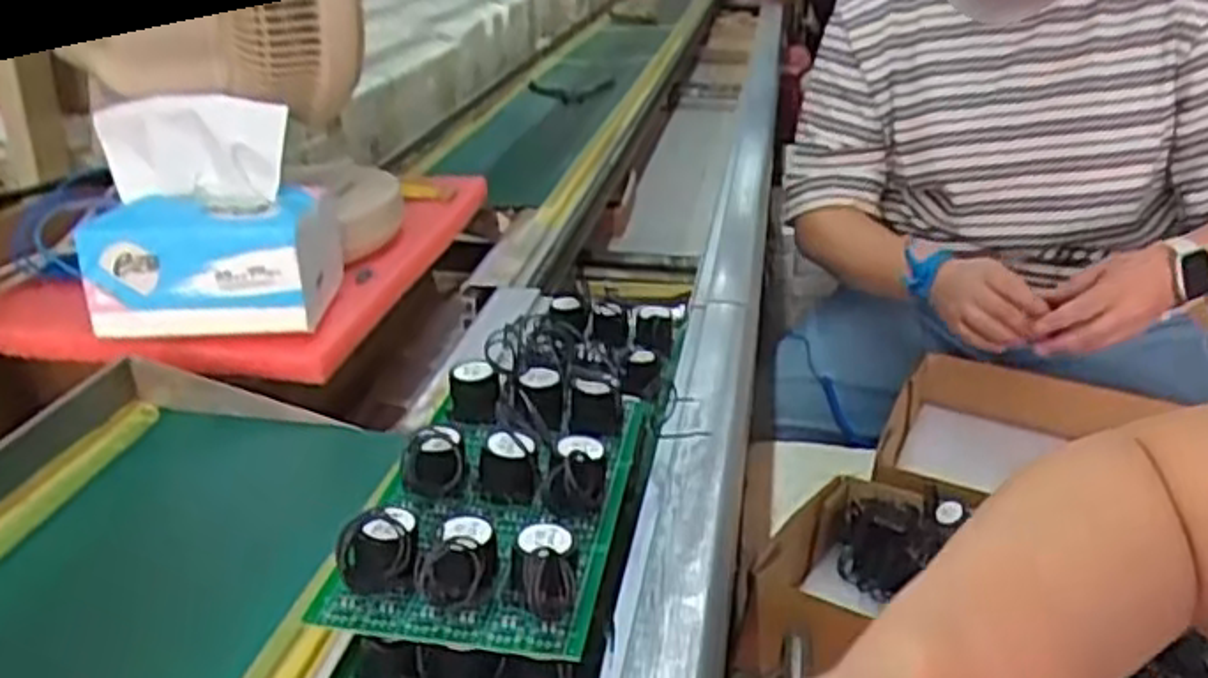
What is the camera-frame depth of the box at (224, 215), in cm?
64.4
